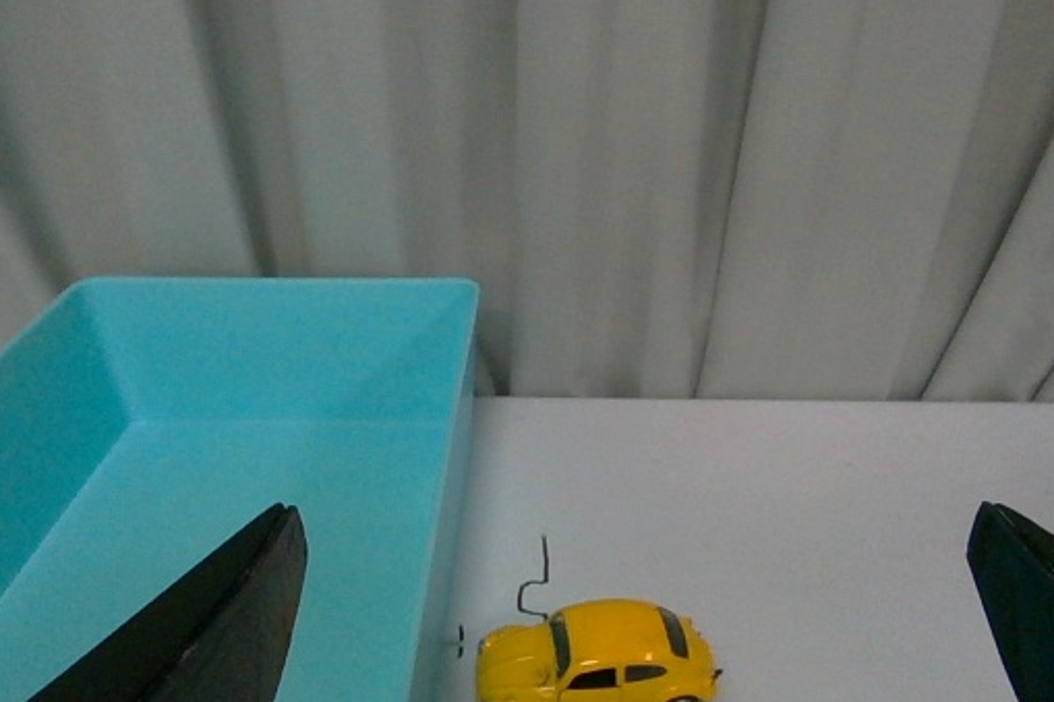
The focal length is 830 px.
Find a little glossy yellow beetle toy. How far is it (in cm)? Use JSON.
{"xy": [613, 661], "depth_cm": 34.0}
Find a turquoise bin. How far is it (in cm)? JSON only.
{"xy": [158, 408], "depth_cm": 52.6}
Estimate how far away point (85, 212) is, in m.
0.490
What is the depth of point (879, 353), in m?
0.541
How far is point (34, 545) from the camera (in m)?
0.434
